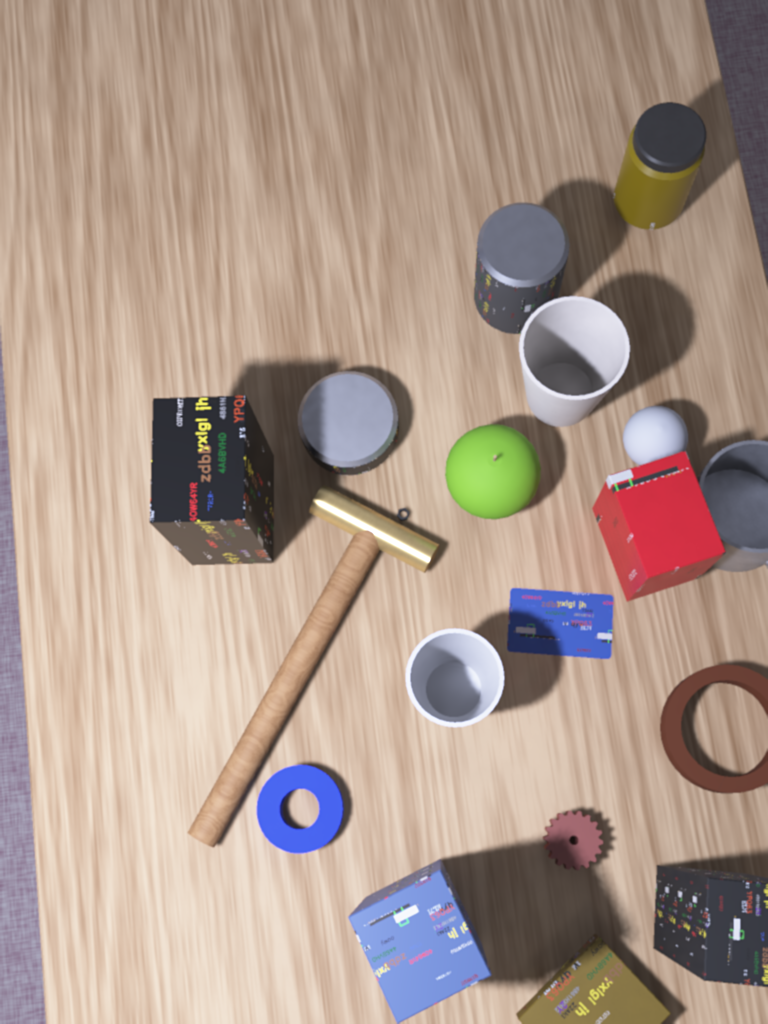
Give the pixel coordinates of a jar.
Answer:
(659, 165)

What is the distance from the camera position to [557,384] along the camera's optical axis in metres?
1.094

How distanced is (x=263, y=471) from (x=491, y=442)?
0.610 feet

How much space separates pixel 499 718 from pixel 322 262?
433 millimetres

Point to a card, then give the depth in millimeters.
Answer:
(560, 623), 1049 millimeters

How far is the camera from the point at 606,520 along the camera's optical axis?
1.027 metres

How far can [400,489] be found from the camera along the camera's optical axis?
1.082m

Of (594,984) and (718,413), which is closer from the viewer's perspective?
(594,984)

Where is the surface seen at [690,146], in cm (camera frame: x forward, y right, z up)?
(101.8, 24.7, 29.5)

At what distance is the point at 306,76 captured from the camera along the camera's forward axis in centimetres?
117.9

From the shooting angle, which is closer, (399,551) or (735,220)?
(399,551)

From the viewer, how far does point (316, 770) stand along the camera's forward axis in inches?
39.84

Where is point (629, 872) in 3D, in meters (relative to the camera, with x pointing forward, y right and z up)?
(1.002, 0.195, -0.286)

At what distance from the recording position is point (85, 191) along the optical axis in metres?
1.161

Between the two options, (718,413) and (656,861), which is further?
(718,413)

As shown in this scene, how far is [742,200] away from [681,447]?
0.256 metres

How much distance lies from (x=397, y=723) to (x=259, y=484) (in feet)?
0.747

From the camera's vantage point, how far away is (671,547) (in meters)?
0.949

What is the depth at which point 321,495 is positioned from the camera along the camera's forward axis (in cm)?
105.7
